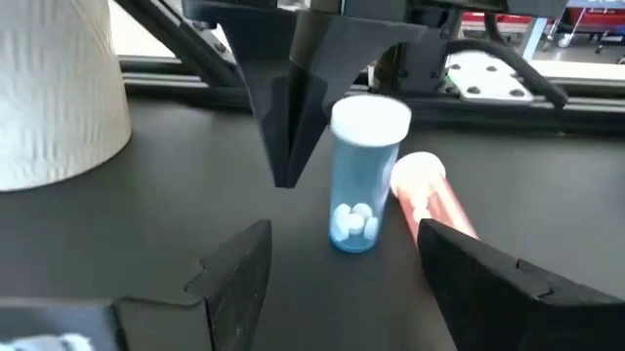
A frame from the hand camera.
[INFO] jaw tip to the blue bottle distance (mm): 21
